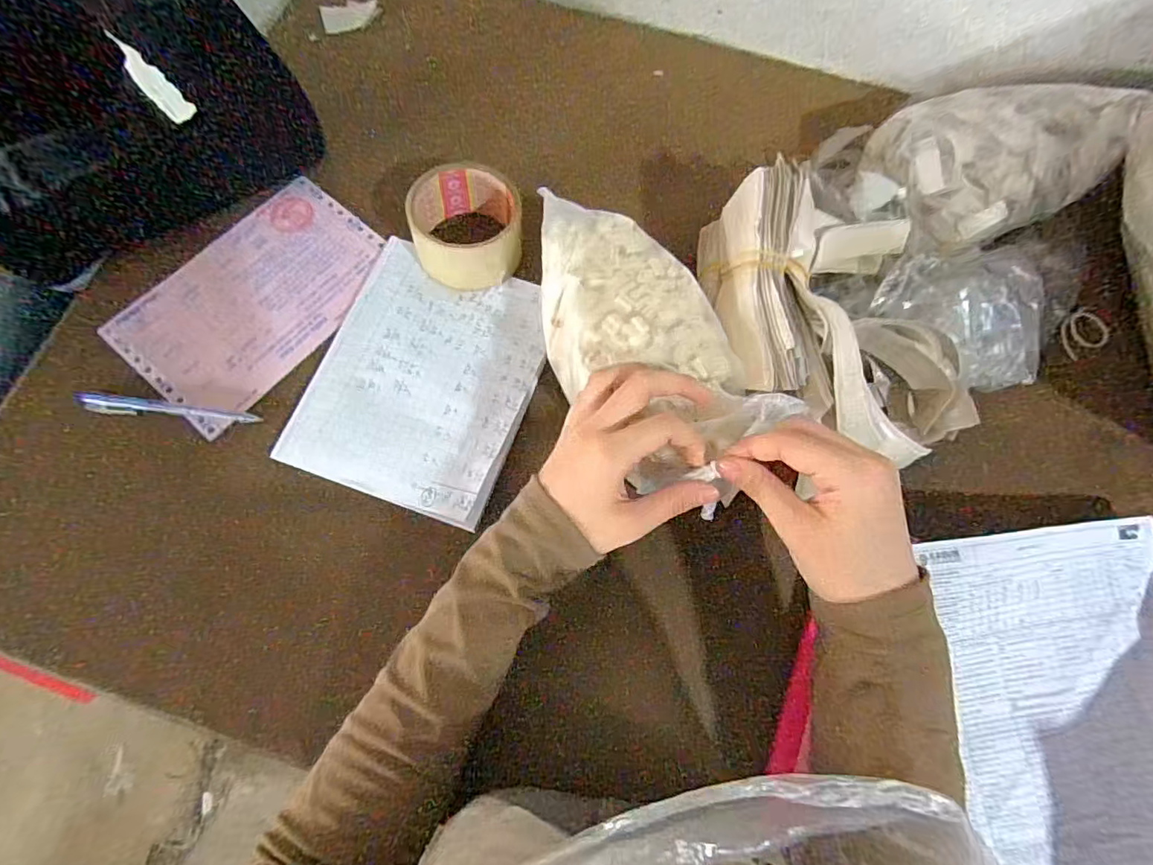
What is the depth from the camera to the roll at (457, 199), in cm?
42.8
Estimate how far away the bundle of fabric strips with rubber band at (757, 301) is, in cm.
38.3
